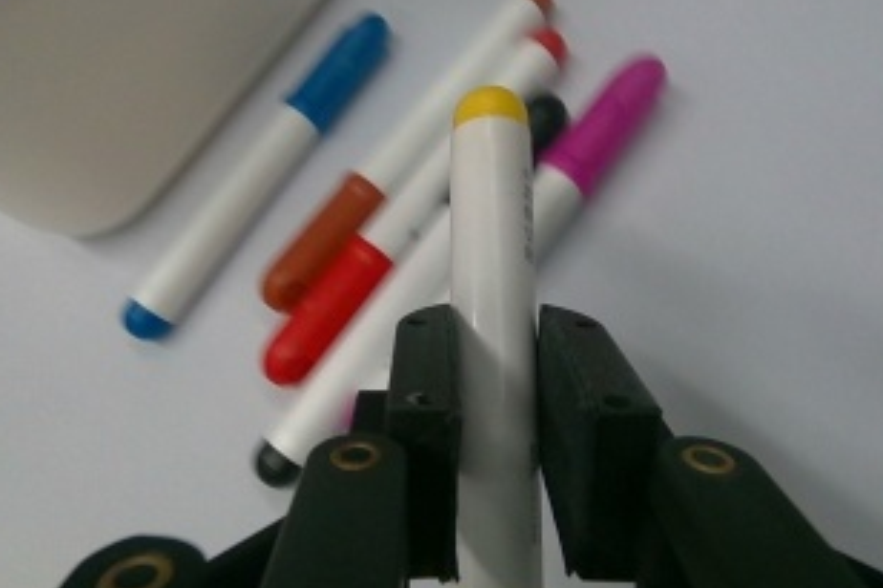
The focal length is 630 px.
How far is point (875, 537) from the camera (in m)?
0.134
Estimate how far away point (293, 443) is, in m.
0.165
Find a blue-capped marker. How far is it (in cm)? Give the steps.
Position in the image: (176, 279)
Opposite edges: (134, 335), (382, 19)
Size in pixels = sqrt((382 - 134)^2 + (335 - 19)^2) = 402 px
Actual size: about 13.5 cm
Depth = focal length * actual size / size in pixels = 630 * 13.5 / 402 = 21.2 cm
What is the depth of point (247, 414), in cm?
18.6
